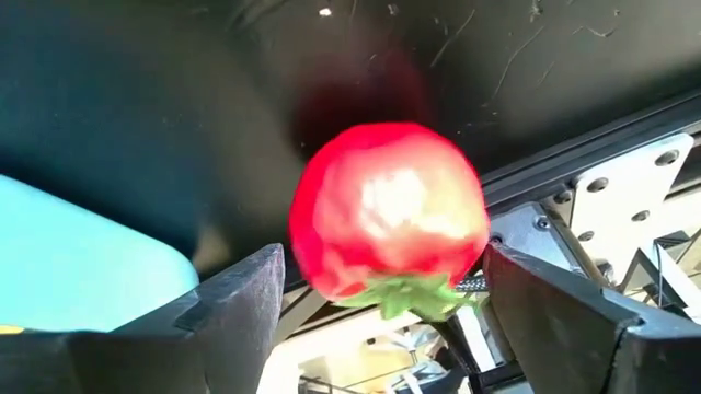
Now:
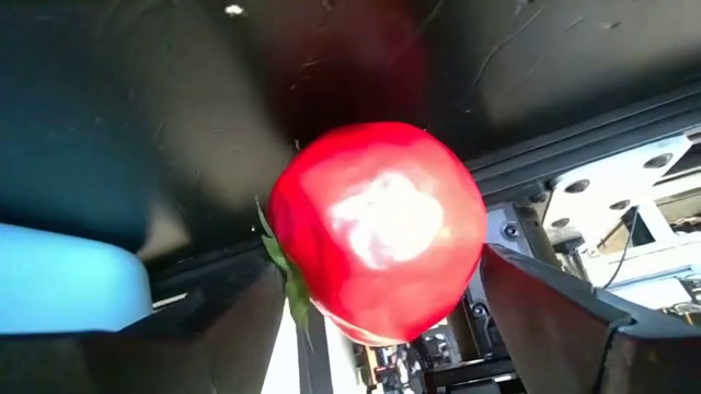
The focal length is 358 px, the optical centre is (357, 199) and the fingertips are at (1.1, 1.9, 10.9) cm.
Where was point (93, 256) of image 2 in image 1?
[155, 255]
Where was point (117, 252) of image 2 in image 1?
[175, 254]
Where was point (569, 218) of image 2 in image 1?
[592, 231]
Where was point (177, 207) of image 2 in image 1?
[221, 220]
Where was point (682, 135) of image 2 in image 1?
[685, 133]
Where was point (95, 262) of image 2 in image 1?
[156, 260]
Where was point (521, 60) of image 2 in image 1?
[534, 68]
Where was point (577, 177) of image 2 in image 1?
[596, 176]
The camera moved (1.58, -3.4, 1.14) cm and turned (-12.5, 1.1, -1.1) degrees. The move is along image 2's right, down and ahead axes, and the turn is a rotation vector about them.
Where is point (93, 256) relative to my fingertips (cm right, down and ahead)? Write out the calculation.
Match in image 1: (155, 255)
Lens distortion: small
With the camera's turn undone = (155, 255) rotated by (12.5, -1.1, 1.1) degrees = (147, 173)
Shift in y = 173 − 256 = -83 px
Pixels from centre = 173 − 199 = -26 px
Depth = (focal length × move down − pixels from centre × move ahead) / shift = (358 × (-3.4) − (-26) × 1.14) / (-83) = (-1217.2 − (-29.64)) / (-83) = -1187.56 / (-83) = 14.3 cm
Right of the camera ≈ -10.7 cm
Down from the camera ≈ 2.3 cm
From the fingertips = (right, down, depth) − fingertips = (-10.7, 2.3, 14.3) − (1.1, 1.9, 10.9) = (-11.8, 0.4, 3.4) cm
Is that point where the fingertips would close? no
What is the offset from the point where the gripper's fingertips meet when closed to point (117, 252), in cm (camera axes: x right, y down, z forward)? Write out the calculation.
Match in image 1: (175, 254)
Lens distortion: small
With the camera's turn undone = (175, 254) rotated by (12.5, -1.1, 1.1) degrees = (168, 172)
Shift in y = 172 − 252 = -80 px
Pixels from centre = 172 − 199 = -27 px
Depth = (focal length × move down − pixels from centre × move ahead) / shift = (358 × (-3.4) − (-27) × 1.14) / (-80) = (-1217.2 − (-30.78)) / (-80) = -1186.42 / (-80) = 14.8 cm
Right of the camera = (x − centre x) × depth / focal length = (117 − 357) × 14.8 / 358 = -9.9 cm
Down from the camera = (y − centre y) × depth / focal length = (252 − 199) × 14.8 / 358 = 2.2 cm
From the fingertips = (right, down, depth) − fingertips = (-9.9, 2.2, 14.8) − (1.1, 1.9, 10.9) = (-11.0, 0.3, 3.9) cm
Is that point where the fingertips would close? no
